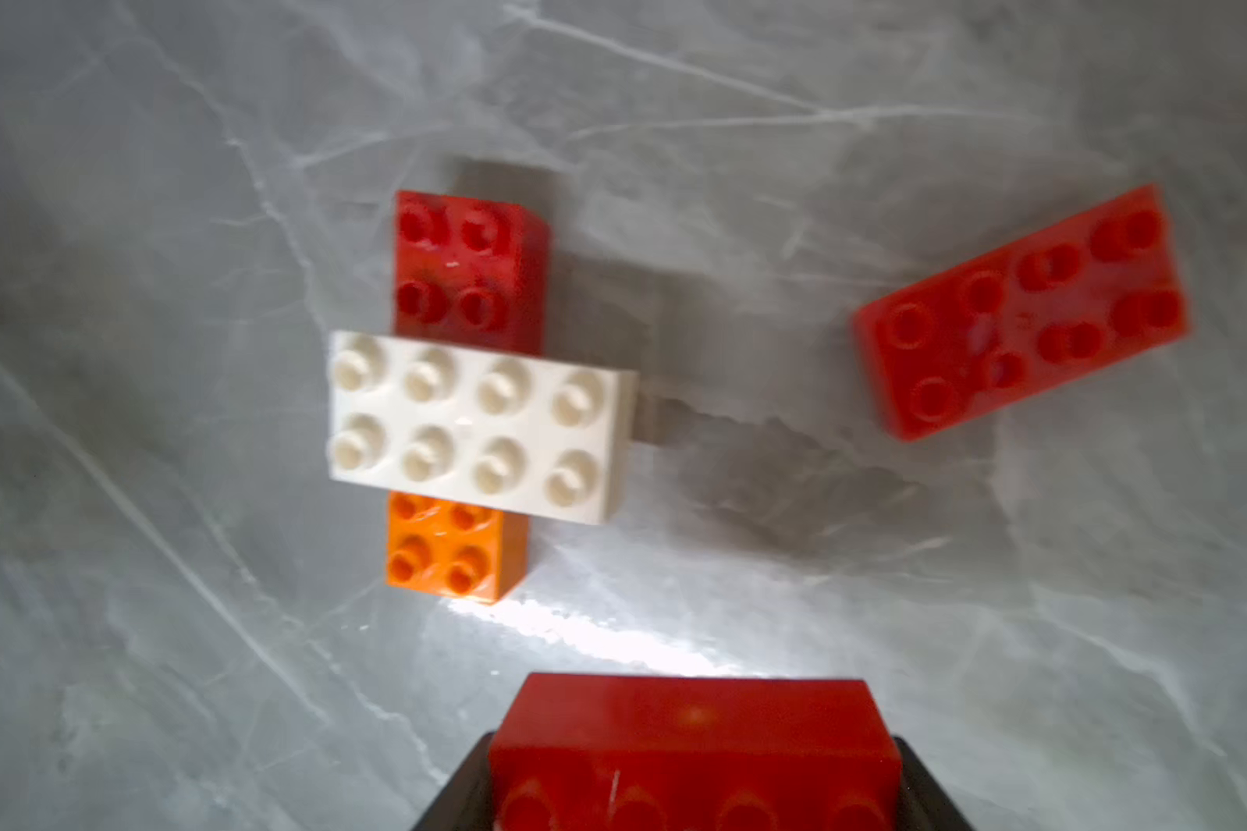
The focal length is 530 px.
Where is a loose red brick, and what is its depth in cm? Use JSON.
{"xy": [1024, 314], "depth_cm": 11.6}
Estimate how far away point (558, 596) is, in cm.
16.1
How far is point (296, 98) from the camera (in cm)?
14.6
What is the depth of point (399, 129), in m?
0.14
